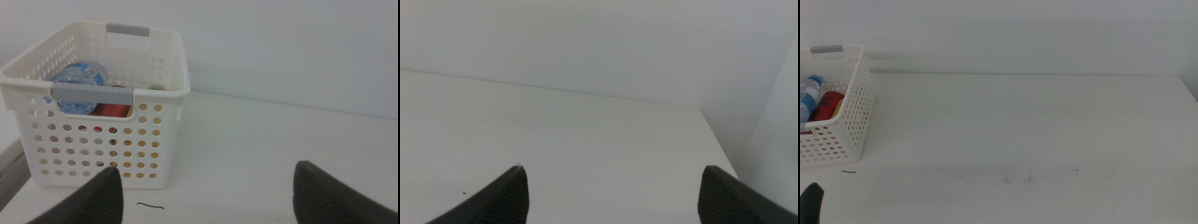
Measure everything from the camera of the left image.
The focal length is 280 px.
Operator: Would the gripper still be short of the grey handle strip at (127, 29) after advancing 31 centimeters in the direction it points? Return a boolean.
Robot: true
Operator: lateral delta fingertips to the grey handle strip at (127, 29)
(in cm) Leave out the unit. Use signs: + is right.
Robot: -12.6
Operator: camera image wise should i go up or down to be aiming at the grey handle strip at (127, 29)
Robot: up
